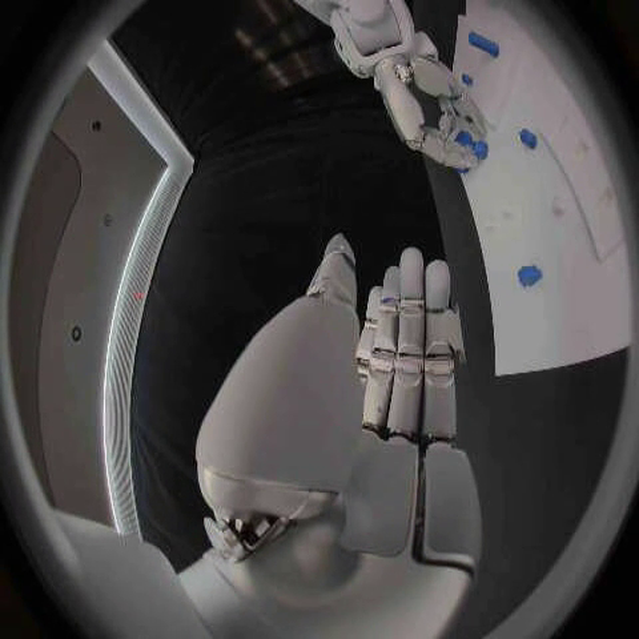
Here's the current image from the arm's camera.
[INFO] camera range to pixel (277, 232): 0.766 m.
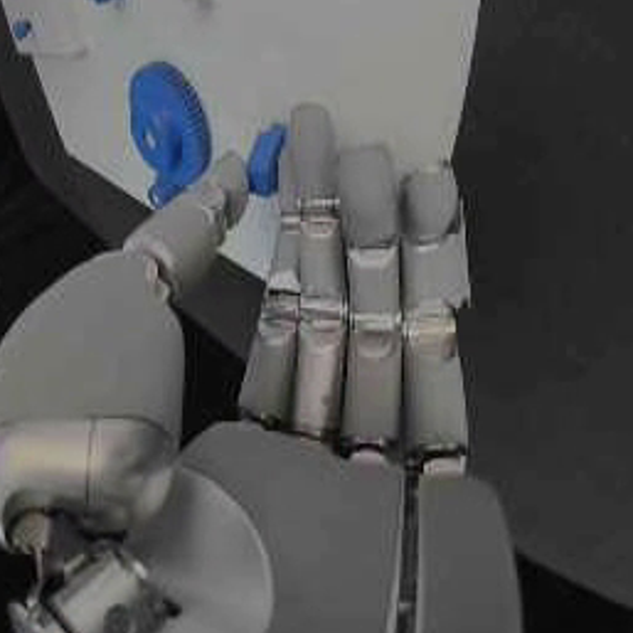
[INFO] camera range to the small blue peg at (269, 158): 0.130 m.
